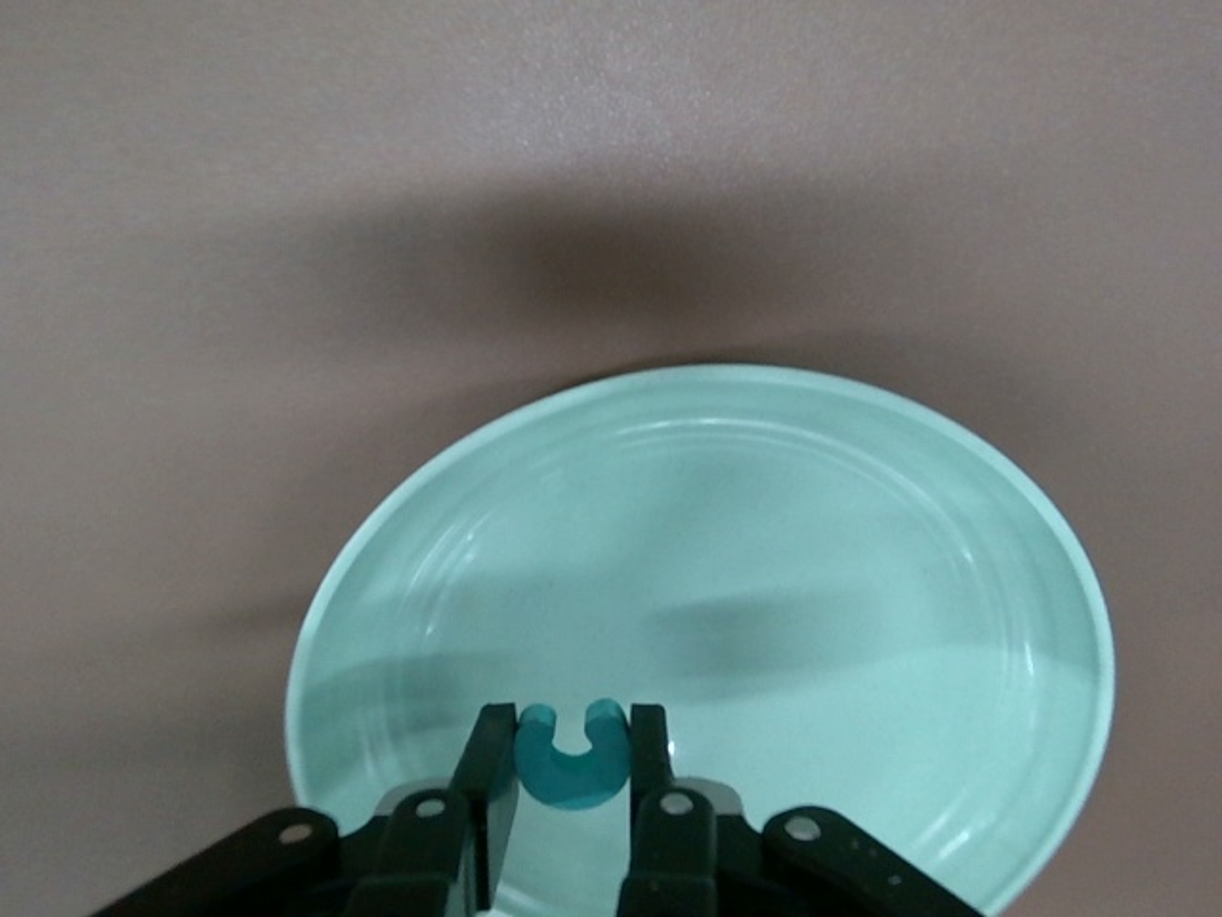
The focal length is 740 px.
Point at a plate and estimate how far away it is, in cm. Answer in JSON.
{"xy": [783, 554], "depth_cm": 18.2}
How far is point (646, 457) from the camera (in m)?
0.17
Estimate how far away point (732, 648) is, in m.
0.19
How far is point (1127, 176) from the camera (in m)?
0.16
